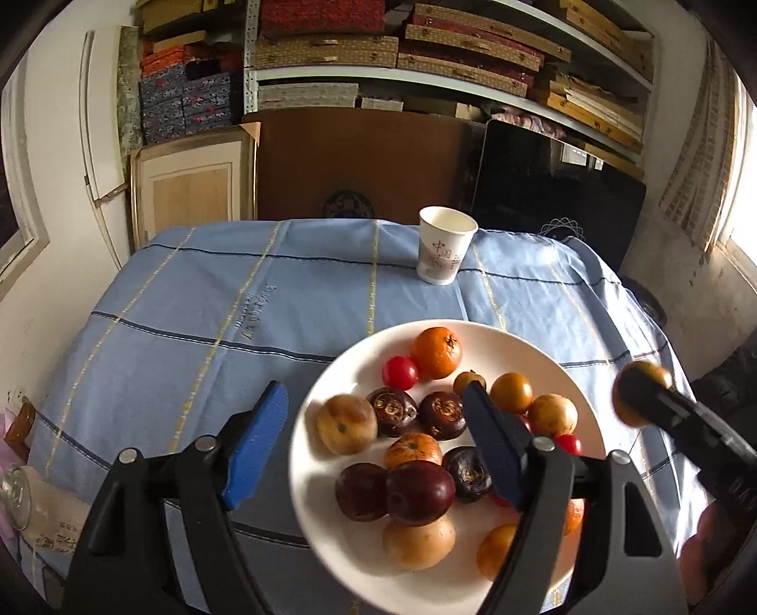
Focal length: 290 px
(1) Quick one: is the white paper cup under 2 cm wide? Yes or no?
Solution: no
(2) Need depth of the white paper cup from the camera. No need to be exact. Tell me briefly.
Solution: Roughly 33 cm from the viewpoint.
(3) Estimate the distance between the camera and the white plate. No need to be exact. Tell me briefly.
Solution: 26 cm or so.
